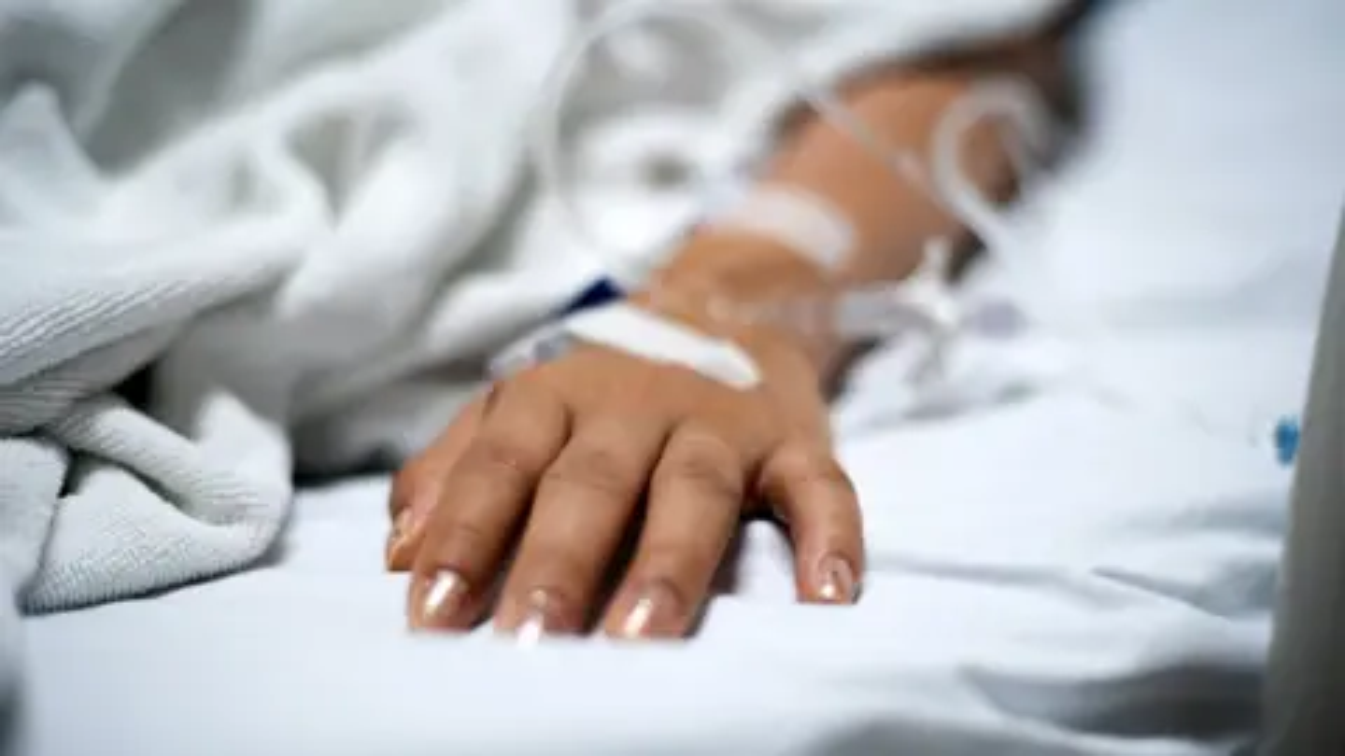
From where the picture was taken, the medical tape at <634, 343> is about 47.3 centimetres away.
